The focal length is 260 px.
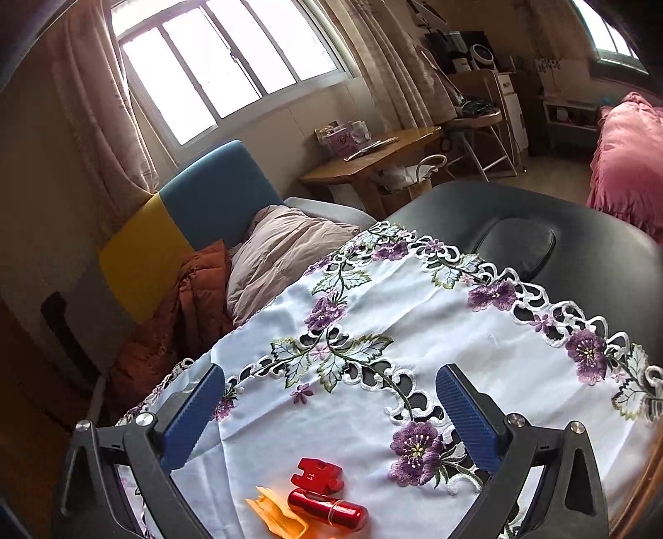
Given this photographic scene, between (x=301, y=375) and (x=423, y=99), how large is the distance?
61.27 inches

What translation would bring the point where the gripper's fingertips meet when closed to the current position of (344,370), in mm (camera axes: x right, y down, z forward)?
(16, 55, 153)

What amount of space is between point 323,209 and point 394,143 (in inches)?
19.37

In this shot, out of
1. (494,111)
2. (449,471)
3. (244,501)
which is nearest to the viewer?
(449,471)

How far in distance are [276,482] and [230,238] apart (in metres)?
0.83

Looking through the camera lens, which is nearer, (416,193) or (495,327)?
(495,327)

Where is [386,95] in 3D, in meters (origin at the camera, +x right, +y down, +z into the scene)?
(0.315, -1.082, 1.091)

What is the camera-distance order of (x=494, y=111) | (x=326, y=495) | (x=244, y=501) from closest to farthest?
(x=326, y=495)
(x=244, y=501)
(x=494, y=111)

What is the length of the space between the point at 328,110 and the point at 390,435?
1463mm

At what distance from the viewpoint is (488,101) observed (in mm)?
1070

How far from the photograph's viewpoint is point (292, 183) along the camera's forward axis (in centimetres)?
119.9

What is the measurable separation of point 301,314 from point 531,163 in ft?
7.16

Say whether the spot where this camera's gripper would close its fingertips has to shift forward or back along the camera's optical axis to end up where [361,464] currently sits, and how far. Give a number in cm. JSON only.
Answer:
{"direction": "forward", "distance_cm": 6.1}

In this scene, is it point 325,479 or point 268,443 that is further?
point 268,443

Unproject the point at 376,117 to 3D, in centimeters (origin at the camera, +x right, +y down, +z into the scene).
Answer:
(27.5, -102.0, 123.7)

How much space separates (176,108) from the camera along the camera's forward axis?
87.0 centimetres

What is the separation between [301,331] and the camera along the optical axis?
36.5 centimetres

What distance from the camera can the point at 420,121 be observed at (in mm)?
1152

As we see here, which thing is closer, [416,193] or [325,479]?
[325,479]

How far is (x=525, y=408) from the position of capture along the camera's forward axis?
0.15m

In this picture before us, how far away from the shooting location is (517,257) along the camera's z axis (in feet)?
0.89

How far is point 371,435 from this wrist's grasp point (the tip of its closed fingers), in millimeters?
133

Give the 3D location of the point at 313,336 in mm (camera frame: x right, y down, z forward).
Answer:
(-22, 62, 341)

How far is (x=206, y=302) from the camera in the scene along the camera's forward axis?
1.997 feet

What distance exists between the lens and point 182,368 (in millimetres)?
456

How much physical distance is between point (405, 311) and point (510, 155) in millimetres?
1888

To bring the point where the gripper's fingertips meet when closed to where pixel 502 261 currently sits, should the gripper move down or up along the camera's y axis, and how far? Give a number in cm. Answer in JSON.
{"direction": "up", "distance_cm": 7.5}
